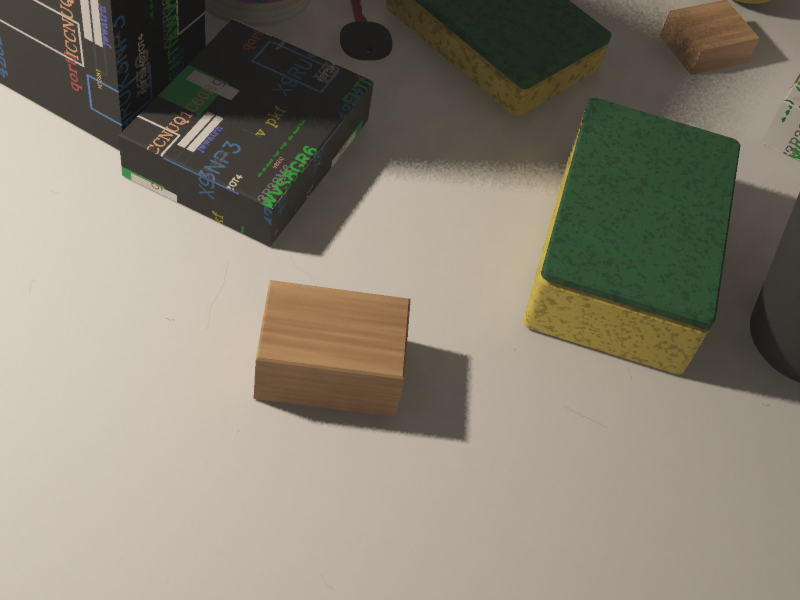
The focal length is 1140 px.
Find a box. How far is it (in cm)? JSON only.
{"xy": [246, 130], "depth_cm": 49.9}
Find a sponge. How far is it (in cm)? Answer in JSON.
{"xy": [637, 237], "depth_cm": 47.3}
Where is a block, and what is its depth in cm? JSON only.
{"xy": [709, 36], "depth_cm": 59.5}
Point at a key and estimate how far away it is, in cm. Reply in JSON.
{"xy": [365, 37], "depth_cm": 58.1}
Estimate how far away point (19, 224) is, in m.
0.49
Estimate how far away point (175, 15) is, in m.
0.50
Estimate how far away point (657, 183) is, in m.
0.49
